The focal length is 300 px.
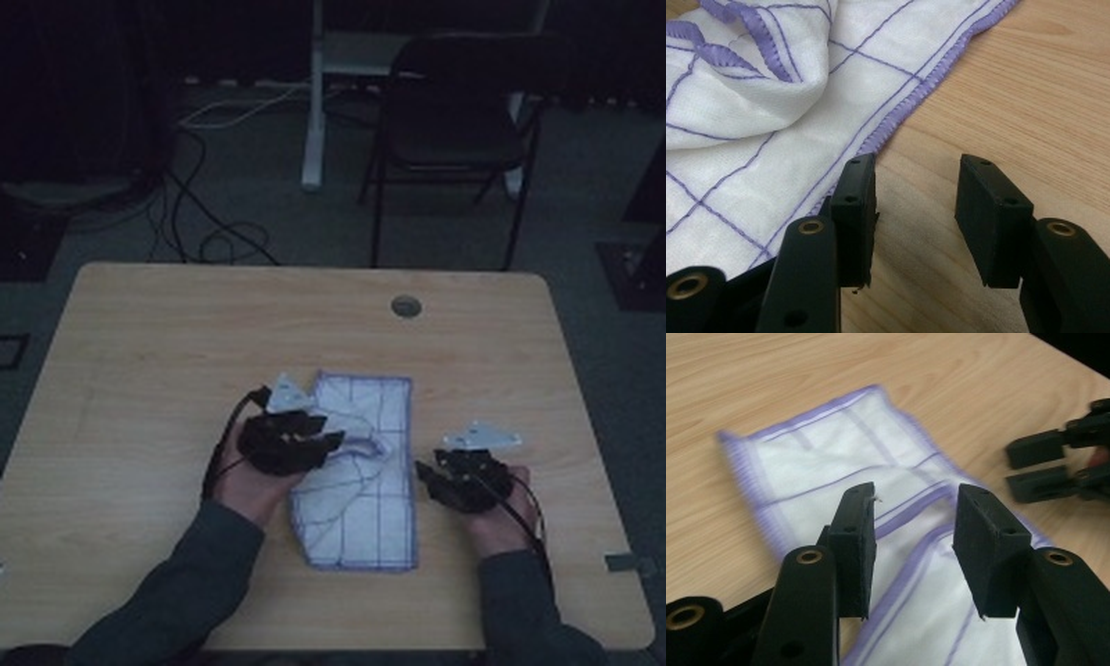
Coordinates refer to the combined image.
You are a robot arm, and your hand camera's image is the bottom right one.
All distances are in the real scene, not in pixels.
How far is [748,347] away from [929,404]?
17.6cm

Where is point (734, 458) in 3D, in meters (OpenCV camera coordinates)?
(-0.086, -0.023, 0.169)

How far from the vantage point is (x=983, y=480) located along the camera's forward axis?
23.2 centimetres

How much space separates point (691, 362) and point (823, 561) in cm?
27.5

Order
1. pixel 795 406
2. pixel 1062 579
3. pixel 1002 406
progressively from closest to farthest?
pixel 1062 579 < pixel 795 406 < pixel 1002 406

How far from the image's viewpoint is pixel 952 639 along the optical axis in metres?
0.160

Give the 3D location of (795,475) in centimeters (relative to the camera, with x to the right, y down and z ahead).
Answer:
(-5.4, -1.4, 17.6)

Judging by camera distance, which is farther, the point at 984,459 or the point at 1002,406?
the point at 1002,406

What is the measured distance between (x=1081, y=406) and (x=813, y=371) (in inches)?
10.79

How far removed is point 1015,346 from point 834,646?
40.9 cm

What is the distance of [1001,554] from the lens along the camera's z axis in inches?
2.93

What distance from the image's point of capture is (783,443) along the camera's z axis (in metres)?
0.219

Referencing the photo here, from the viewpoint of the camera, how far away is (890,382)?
28.3cm

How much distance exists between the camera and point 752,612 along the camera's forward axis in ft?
0.213

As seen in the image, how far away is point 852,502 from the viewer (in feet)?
0.296

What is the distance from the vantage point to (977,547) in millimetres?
85

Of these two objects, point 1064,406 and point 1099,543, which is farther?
point 1064,406

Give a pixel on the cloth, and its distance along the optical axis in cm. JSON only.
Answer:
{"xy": [815, 464], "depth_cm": 18.3}
